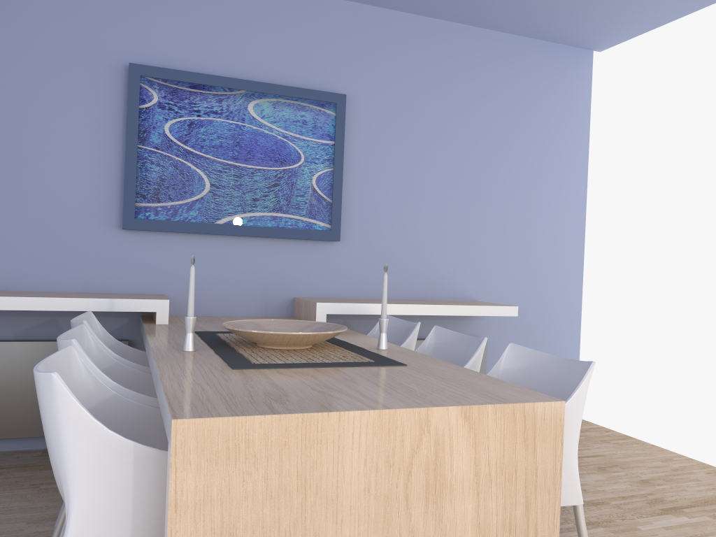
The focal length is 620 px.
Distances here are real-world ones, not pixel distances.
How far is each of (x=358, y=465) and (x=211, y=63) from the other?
283 centimetres

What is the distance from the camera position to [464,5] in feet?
12.7

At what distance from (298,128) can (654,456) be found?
2865 mm

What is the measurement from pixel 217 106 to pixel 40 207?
1.09 m

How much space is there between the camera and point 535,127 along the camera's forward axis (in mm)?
4385

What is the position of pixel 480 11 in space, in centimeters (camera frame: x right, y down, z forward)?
(78, -163, 394)

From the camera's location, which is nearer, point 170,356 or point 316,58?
point 170,356

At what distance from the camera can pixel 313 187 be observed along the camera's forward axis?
374cm

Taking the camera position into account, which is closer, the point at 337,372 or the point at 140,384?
the point at 337,372

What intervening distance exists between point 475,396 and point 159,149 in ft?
8.10

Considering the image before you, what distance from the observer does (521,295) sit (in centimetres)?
437

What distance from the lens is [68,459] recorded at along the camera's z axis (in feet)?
4.52

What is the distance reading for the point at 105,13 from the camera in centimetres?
337

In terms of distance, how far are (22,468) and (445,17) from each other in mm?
3574

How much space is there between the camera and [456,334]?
275 cm

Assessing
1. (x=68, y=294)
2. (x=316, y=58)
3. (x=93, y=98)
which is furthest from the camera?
(x=316, y=58)

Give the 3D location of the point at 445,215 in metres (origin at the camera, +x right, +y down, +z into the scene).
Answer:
(0.59, -0.35, 4.14)

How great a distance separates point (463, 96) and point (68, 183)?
252 centimetres

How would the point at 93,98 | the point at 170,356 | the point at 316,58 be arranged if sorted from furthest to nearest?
the point at 316,58
the point at 93,98
the point at 170,356

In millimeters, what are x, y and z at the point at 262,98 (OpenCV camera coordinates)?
(-557, -990, 3621)

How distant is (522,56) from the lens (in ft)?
14.2

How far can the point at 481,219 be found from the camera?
13.9ft

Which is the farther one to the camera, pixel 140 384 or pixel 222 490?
pixel 140 384
